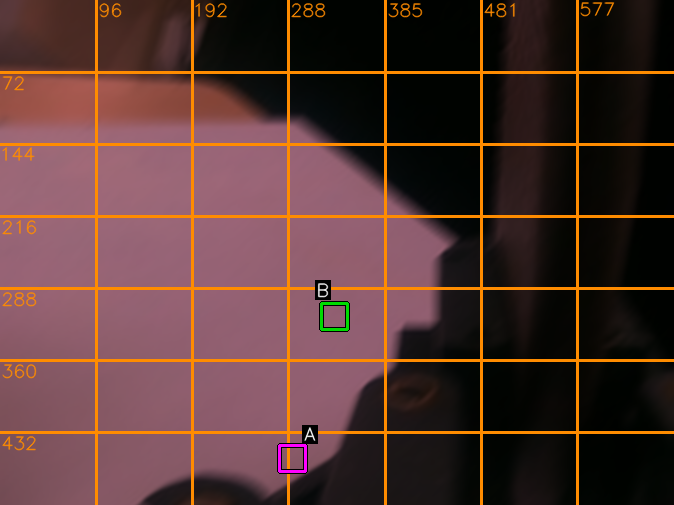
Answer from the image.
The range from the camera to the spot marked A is 280mm.
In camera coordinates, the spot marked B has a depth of 376mm.
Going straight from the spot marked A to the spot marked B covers 111mm.
